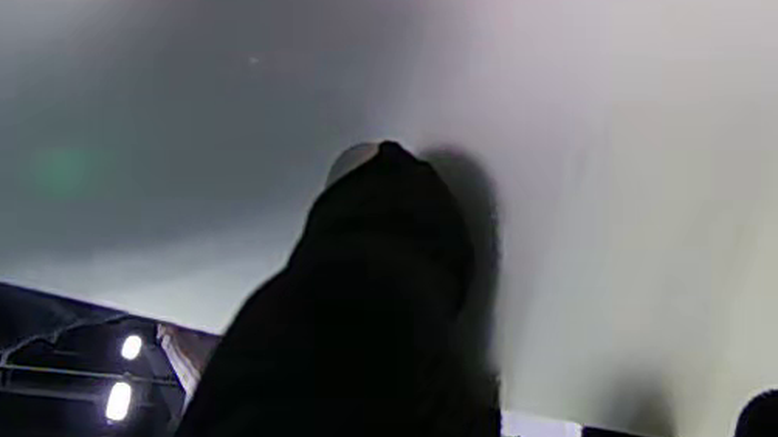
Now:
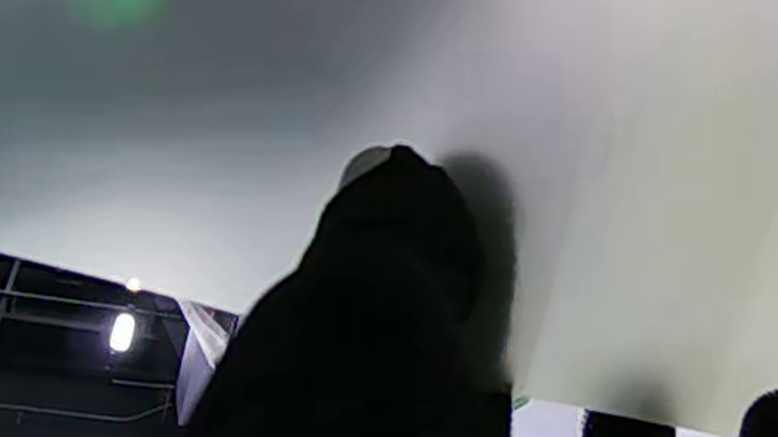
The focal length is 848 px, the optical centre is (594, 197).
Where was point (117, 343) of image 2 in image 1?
[113, 412]
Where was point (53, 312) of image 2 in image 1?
[49, 383]
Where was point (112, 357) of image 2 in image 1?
[108, 426]
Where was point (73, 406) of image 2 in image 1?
out of view
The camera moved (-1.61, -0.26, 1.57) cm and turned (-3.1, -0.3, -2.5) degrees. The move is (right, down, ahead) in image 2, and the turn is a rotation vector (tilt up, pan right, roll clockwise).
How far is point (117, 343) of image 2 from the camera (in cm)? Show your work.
Match in image 1: (113, 412)
Lens distortion: small
Without the rotation = (113, 412) rotated by (3.1, 0.3, 2.5) degrees = (117, 343)
Disparity in x = 117 - 117 = 0 px, too small to triangulate
Depth by eye ≈ 490.2 cm
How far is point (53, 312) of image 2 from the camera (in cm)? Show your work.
Match in image 1: (49, 383)
Lens distortion: small
Without the rotation = (49, 383) rotated by (3.1, 0.3, 2.5) degrees = (54, 311)
Disparity in x = 54 - 53 = 1 px, too small to triangulate
Depth by eye ≈ 491.6 cm
